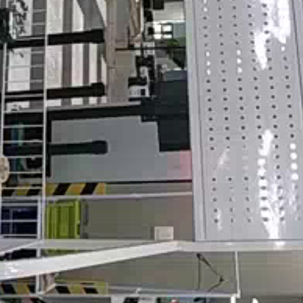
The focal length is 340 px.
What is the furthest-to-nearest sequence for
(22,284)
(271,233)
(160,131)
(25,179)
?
(25,179) > (22,284) > (160,131) > (271,233)

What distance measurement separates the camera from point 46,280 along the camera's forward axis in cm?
184.5

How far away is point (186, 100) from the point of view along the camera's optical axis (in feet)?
4.88

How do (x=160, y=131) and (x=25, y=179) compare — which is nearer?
(x=160, y=131)

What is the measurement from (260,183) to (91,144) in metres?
1.32

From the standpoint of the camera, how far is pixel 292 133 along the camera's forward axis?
54.1 cm

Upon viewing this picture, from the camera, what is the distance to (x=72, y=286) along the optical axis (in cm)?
206.2

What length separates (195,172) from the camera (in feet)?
1.76

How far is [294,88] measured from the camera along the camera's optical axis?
0.55m

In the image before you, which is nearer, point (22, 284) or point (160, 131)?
point (160, 131)

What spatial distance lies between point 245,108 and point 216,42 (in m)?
0.12

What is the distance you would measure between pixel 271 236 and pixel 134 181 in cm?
171.8

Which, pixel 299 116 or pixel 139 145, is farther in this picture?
pixel 139 145

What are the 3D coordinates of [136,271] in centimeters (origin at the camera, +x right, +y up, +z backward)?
(-9.5, -74.0, -208.4)

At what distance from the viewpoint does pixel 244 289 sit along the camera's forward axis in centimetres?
203.2

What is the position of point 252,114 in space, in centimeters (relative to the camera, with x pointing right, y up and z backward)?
(15.8, 5.8, -54.8)

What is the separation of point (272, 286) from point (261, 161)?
176.1 cm

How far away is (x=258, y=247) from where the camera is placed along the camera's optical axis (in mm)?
512

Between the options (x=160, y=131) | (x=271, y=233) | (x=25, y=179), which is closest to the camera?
(x=271, y=233)

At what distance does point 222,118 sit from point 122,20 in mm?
7432

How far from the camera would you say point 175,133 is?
155.0 cm

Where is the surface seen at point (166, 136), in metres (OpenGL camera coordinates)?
(0.064, 0.067, -1.559)

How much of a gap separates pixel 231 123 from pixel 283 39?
16.4cm
